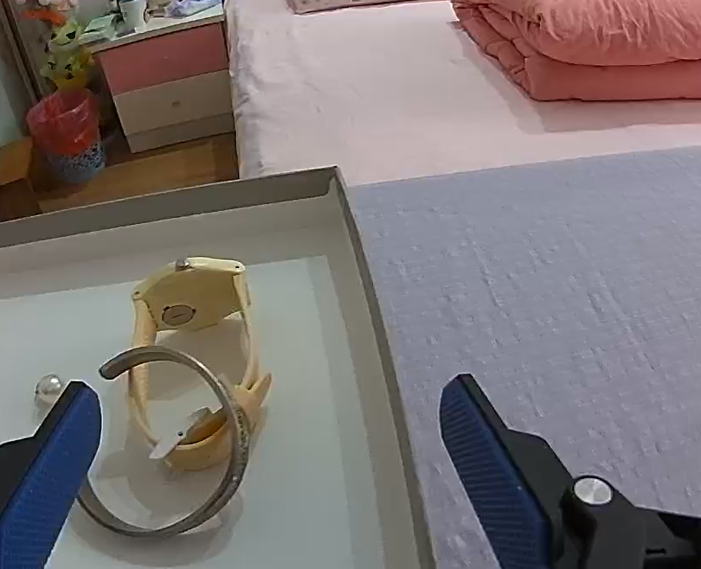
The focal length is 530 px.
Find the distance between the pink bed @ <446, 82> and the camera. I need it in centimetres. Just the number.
106.5
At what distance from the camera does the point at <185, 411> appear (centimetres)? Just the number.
19.6
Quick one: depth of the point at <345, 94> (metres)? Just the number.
1.045
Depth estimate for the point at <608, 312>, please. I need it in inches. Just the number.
8.6
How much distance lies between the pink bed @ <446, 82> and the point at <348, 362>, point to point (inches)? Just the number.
39.0
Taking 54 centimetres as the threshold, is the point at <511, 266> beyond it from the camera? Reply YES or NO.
NO.
